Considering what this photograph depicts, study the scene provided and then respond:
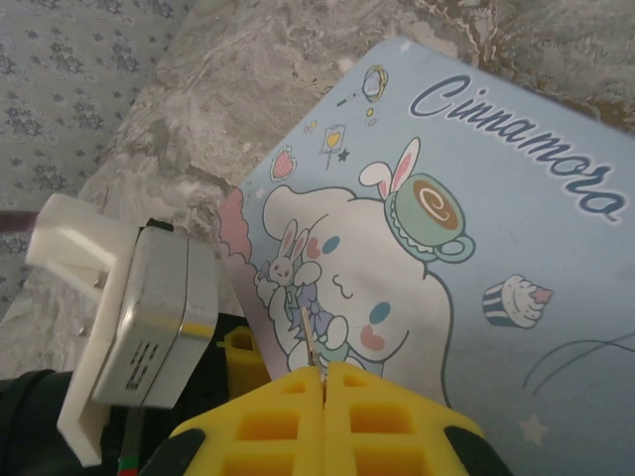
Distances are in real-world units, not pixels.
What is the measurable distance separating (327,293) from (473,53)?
0.19 meters

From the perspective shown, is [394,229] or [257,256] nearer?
[394,229]

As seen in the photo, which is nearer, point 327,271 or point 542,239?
point 542,239

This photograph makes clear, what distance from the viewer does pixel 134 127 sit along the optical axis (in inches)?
21.58

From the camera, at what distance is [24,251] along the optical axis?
0.58 metres

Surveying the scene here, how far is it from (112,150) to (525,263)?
59.0 cm

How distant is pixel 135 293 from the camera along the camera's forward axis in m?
0.10

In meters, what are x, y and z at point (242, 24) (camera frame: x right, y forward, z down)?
(-0.094, 0.473, -0.262)

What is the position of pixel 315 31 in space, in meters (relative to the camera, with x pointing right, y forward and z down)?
(-0.004, 0.363, -0.194)

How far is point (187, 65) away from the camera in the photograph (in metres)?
0.53

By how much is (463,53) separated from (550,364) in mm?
209

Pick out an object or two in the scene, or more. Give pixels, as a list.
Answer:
- key (309, 342)

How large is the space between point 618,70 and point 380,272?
0.15 meters

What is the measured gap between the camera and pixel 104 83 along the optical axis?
2.010 ft

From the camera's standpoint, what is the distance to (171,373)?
0.352 ft

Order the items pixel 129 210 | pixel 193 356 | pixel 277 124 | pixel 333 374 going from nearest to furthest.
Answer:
pixel 333 374 → pixel 193 356 → pixel 277 124 → pixel 129 210

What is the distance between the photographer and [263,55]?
40.5 centimetres

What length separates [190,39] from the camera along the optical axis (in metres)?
0.56
